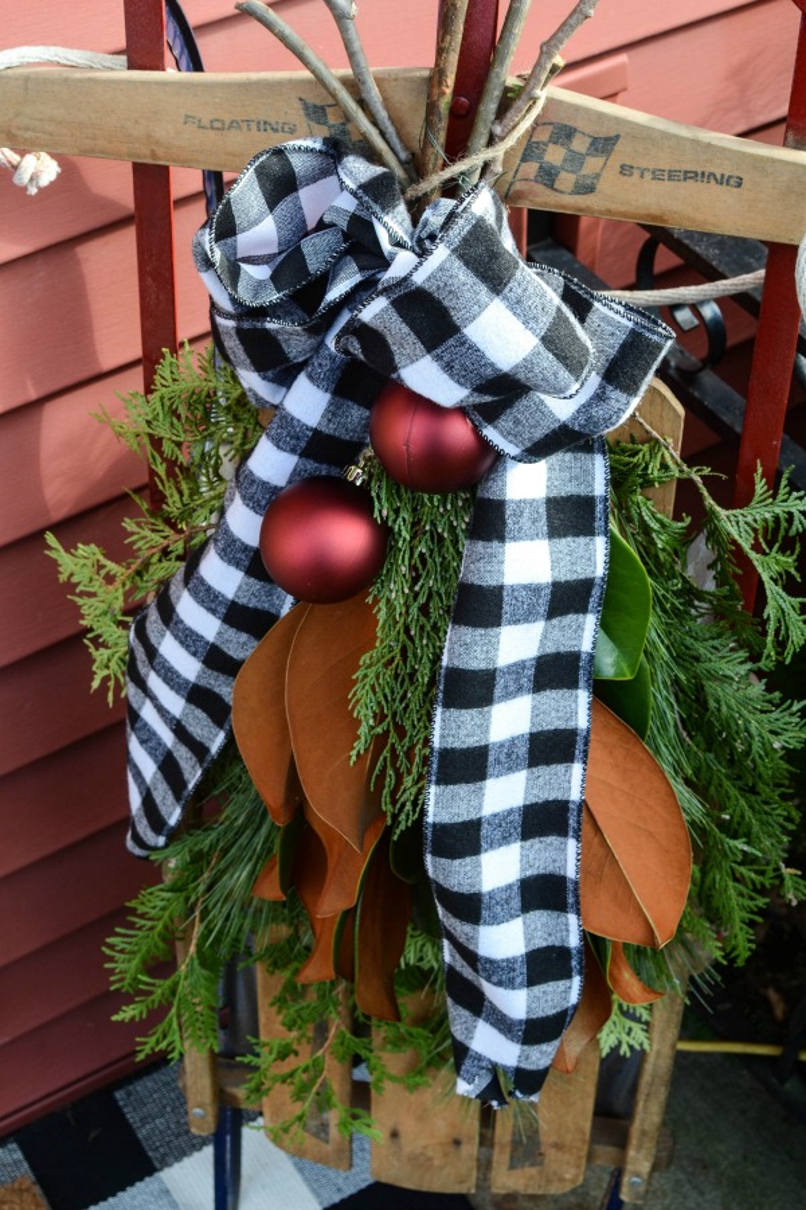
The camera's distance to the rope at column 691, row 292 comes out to 116.6 cm.
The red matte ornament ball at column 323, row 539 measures 6.6 cm across.
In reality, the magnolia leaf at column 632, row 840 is 6.1 cm wide.
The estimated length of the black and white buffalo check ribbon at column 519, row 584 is 51.0 cm.
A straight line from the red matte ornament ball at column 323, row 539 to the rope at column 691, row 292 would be 33.3 cm long.
